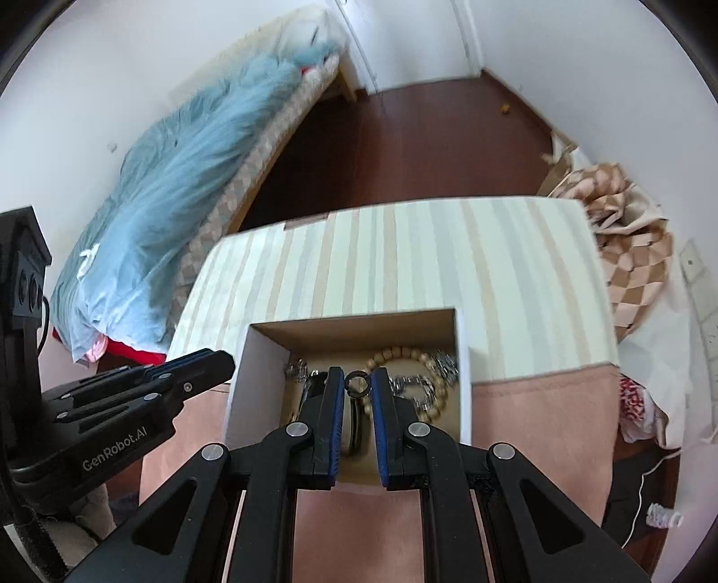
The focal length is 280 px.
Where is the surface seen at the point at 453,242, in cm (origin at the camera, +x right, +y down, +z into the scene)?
(10.5, -6.8, 28.3)

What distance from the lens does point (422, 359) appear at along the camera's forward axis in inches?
8.93

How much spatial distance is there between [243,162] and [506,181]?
2.999 ft

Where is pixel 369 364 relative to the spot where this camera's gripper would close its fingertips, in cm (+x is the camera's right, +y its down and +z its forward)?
(1.0, 1.7, 11.2)

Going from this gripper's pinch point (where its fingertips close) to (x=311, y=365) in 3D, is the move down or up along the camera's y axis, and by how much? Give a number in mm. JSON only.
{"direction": "down", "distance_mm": 23}

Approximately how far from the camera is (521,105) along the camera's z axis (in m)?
1.05

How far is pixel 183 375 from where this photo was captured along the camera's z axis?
0.402 ft

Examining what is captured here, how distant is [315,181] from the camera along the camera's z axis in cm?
126.0

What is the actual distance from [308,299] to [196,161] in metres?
0.49

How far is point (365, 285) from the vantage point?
296mm

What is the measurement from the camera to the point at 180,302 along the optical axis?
460mm

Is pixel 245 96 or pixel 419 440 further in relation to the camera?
pixel 245 96

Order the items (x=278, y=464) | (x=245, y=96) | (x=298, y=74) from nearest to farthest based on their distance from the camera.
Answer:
(x=278, y=464) < (x=245, y=96) < (x=298, y=74)

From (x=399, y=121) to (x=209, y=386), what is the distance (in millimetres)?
1679

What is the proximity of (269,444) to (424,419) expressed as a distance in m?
0.16

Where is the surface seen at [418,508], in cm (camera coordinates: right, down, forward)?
(5.0, 16.4, 17.4)

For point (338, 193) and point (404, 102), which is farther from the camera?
point (404, 102)

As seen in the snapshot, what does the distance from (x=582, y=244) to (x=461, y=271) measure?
154 millimetres

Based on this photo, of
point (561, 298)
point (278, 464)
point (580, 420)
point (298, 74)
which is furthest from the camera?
point (298, 74)

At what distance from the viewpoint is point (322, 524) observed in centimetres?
18.8

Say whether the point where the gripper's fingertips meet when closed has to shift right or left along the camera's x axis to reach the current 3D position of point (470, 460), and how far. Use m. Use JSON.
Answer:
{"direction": "right", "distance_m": 0.032}

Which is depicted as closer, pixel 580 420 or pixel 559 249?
pixel 580 420

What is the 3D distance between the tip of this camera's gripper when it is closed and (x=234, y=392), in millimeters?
129

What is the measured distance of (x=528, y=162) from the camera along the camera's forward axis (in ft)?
2.88

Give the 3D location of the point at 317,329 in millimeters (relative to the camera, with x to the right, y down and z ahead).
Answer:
(-32, 20, 224)

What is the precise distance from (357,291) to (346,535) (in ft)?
0.80

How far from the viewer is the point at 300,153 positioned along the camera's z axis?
1497mm
